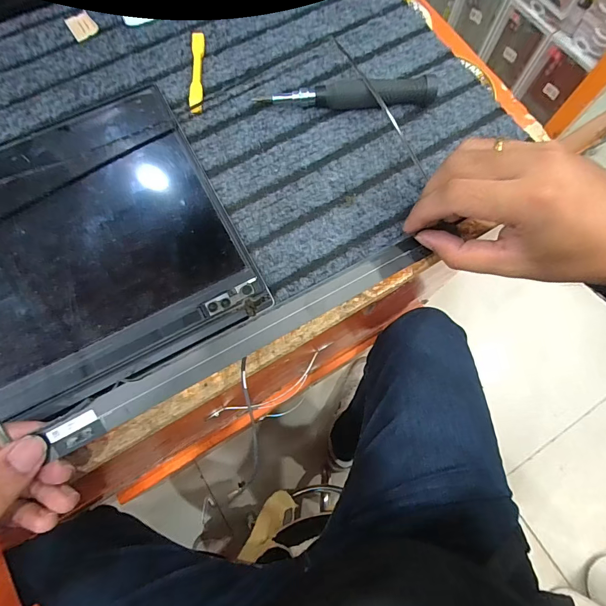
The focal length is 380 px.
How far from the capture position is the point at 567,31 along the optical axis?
26.84 inches

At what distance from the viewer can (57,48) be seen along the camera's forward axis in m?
0.323

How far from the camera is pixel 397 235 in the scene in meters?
0.280

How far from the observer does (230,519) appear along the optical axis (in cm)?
90.9

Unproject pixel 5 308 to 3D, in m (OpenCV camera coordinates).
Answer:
(-0.201, 0.004, 0.255)

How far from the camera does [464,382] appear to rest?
1.584 ft

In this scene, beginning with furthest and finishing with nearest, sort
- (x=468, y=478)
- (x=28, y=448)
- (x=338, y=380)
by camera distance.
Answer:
(x=338, y=380), (x=468, y=478), (x=28, y=448)

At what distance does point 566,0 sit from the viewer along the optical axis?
64.6 cm

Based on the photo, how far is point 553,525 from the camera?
0.936m

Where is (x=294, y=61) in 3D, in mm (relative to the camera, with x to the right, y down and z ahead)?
(-7, -209, 325)

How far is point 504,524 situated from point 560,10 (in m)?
0.831

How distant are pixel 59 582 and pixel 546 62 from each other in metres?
1.100

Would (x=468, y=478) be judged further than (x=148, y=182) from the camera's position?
Yes

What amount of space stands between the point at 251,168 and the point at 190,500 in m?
0.847

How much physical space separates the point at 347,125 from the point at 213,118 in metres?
0.110

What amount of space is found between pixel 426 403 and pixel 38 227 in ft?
1.434

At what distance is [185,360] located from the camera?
0.220 m

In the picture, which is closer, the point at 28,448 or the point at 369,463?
the point at 28,448

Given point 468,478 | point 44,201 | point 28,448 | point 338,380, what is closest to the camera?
point 28,448

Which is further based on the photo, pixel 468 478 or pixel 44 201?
pixel 468 478

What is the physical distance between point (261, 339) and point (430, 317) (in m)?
0.378

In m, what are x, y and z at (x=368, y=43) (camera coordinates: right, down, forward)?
(0.058, -0.230, 0.333)

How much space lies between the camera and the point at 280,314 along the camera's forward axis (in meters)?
0.237
